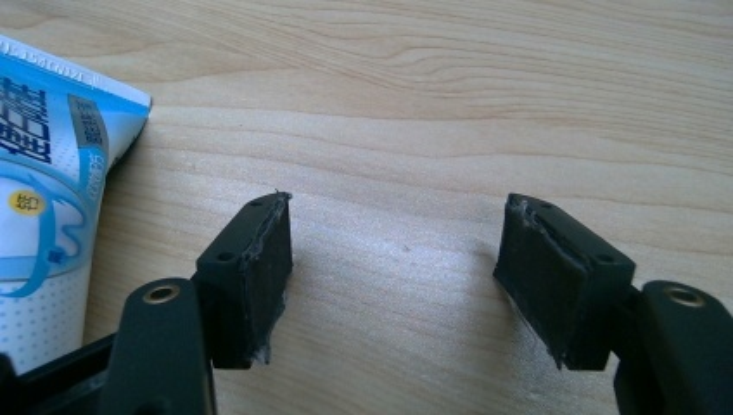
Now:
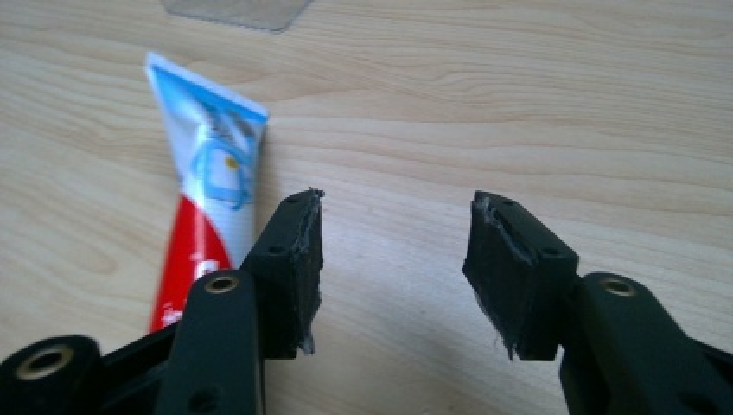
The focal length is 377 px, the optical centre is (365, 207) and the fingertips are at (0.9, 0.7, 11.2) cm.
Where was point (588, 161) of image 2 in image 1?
[593, 178]
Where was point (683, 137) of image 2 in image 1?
[708, 145]
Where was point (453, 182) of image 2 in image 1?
[411, 209]
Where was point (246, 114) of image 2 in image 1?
[109, 104]
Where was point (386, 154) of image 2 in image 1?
[317, 166]
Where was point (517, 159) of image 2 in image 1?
[499, 175]
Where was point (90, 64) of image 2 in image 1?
out of view
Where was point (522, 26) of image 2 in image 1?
out of view
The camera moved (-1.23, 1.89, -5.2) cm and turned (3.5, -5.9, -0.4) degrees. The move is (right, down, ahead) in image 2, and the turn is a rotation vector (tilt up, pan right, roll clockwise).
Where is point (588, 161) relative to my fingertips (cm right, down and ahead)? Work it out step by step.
Match in image 1: (593, 178)
Lens distortion: small
With the camera's turn undone = (593, 178) rotated by (-3.5, 5.9, 0.4) degrees = (649, 202)
Shift in x = 649 - 588 = 61 px
Pixels from centre = 649 - 365 = 284 px
Depth = (focal length * move right - pixels from centre * move ahead) / shift = (377 * (-1.23) - 284 * (-5.2)) / 61 = (-463.71 - (-1476.8)) / 61 = 1013.09 / 61 = 16.6 cm
Right of the camera = (x - centre x) * depth / focal length = (588 - 365) * 16.6 / 377 = 9.8 cm
Down from the camera = (y - centre y) * depth / focal length = (161 - 207) * 16.6 / 377 = -2.0 cm
From the fingertips = (right, down, depth) - fingertips = (9.8, -2.0, 16.6) - (0.9, 0.7, 11.2) = (8.9, -2.7, 5.4) cm
Between the fingers? no
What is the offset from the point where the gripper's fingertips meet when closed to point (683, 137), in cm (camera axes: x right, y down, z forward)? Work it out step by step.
Match in image 1: (708, 145)
Lens distortion: small
With the camera's turn undone = (708, 145) rotated by (-3.5, 5.9, 0.4) degrees = (783, 166)
Shift in x = 783 - 683 = 100 px
Pixels from centre = 783 - 365 = 418 px
Depth = (focal length * move right - pixels from centre * move ahead) / shift = (377 * (-1.23) - 418 * (-5.2)) / 100 = (-463.71 - (-2173.6)) / 100 = 1709.89 / 100 = 17.1 cm
Right of the camera ~ 14.6 cm
Down from the camera ~ -3.2 cm
From the fingertips = (right, down, depth) - fingertips = (14.6, -3.2, 17.1) - (0.9, 0.7, 11.2) = (13.7, -3.9, 5.9) cm
Between the fingers? no
